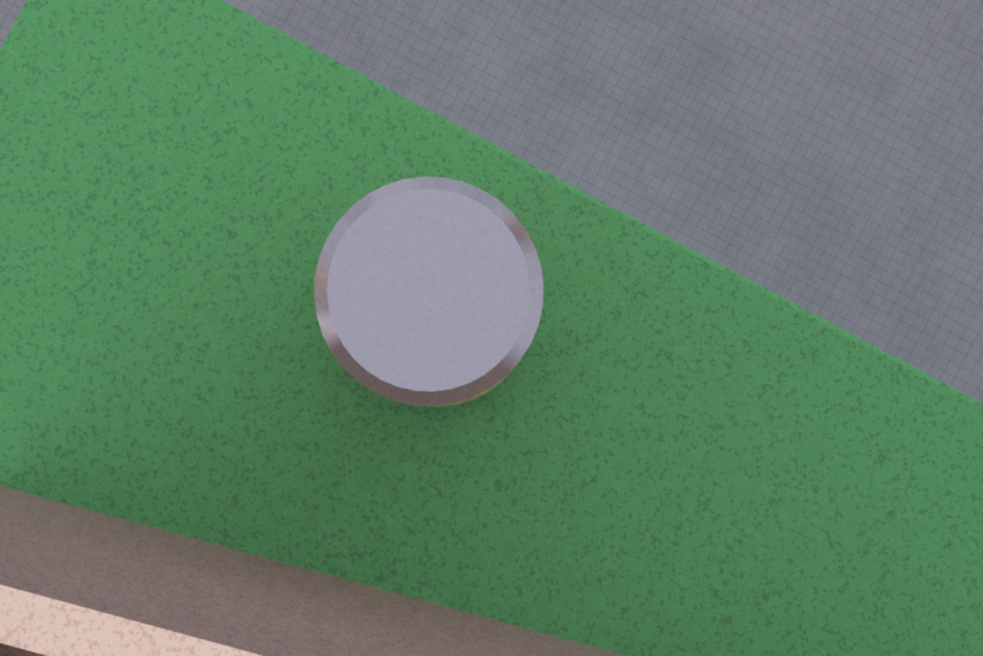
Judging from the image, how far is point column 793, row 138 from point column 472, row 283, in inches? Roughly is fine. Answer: 32 inches
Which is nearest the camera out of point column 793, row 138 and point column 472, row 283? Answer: Point column 472, row 283
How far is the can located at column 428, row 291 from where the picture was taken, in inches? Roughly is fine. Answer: 22 inches
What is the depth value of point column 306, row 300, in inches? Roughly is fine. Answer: 27 inches
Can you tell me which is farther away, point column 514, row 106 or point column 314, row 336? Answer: Point column 514, row 106
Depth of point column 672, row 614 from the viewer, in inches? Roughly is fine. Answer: 27 inches
